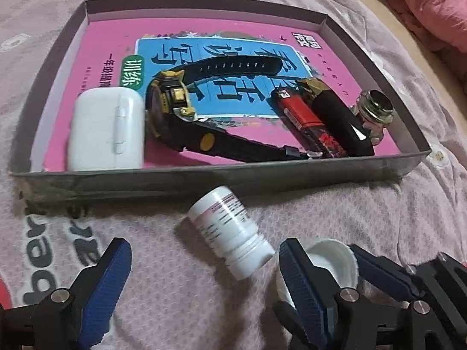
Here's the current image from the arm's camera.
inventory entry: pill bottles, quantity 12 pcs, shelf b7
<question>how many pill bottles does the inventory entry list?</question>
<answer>12 pcs</answer>
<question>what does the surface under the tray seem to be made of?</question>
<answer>soft fabric</answer>
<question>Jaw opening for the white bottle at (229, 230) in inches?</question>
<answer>About 1.0 inches, judging by the image.</answer>
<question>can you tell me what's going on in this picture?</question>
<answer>a dark gripper is over a patterned cloth with a small white bottle lying on it, next to a grey tray holding a watch, a white case, some tubes and a pink and blue printed sheet or book.</answer>
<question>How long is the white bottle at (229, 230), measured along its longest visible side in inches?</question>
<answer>I'd guess 1.8 inches.</answer>
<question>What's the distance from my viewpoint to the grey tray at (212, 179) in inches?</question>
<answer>It's about 5.3 inches away.</answer>
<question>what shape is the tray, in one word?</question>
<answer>rectangular</answer>
